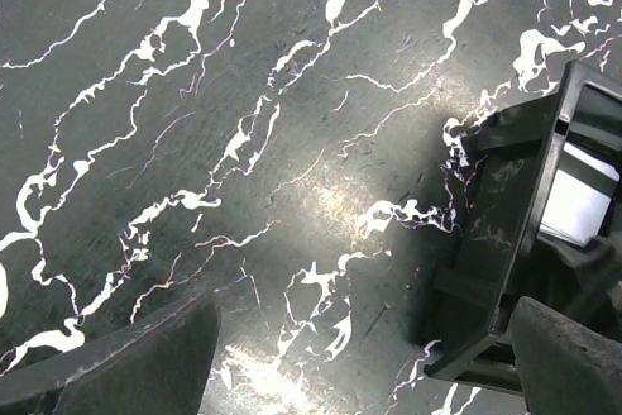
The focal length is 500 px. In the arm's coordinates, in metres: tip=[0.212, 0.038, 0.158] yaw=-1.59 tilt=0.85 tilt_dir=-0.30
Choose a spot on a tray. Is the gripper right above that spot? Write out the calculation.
Tray: at (505, 253)
Spot straight below the gripper: (293, 260)
Offset right in the picture ≈ 0.099 m
Offset up in the picture ≈ 0.007 m
Picture right, in the arm's axes = (cos(yaw), sin(yaw)) = (cos(-1.59), sin(-1.59)) = (-0.019, -1.000)
Picture up, in the arm's axes = (-sin(yaw), cos(yaw)) = (1.000, -0.019)
Move = offset right × picture right + offset up × picture up = 0.099 × (-0.019, -1.000) + 0.007 × (1.000, -0.019) = (0.005, -0.099) m
Target = tip + move = (0.212, 0.038) + (0.005, -0.099) = (0.217, -0.061) m
Distance to move = √(0.005² + (-0.099)²) = 0.099 m
Lined up (within 0.02 m)? 0.099 ≥ 0.02, so no
